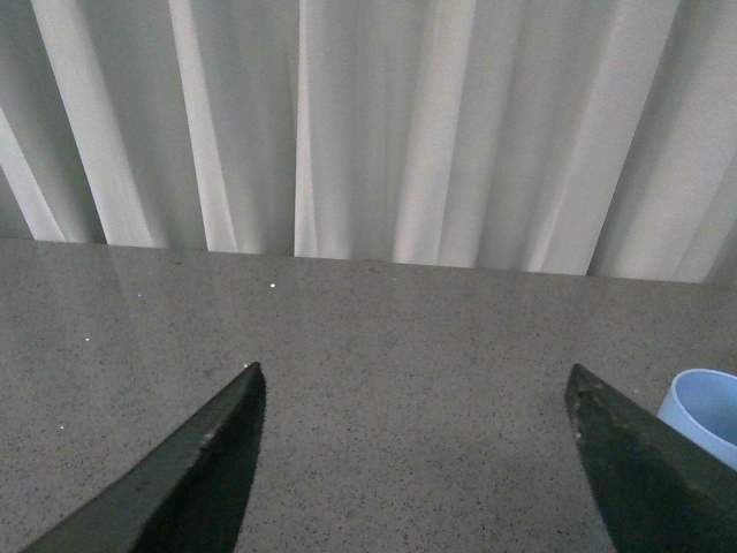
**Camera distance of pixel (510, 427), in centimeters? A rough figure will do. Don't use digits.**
Forty-two centimetres.

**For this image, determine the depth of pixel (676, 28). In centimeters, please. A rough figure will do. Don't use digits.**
Fifty centimetres.

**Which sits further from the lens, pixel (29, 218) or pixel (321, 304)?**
Pixel (29, 218).

